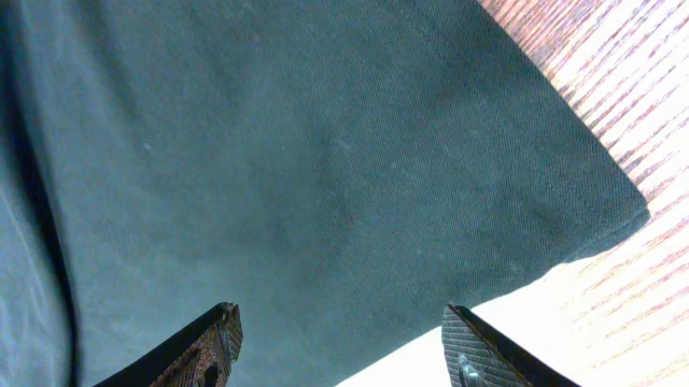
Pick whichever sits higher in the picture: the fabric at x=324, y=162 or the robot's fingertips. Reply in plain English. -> The fabric at x=324, y=162 is higher in the picture.
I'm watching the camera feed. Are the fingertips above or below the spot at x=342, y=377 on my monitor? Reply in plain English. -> In the 2D image, the fingertips are above the spot at x=342, y=377.
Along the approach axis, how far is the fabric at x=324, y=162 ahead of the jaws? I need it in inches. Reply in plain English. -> Ignoring sideways offset, the fabric at x=324, y=162 is ahead of the fingertips along the tool axis by 3.3 in.
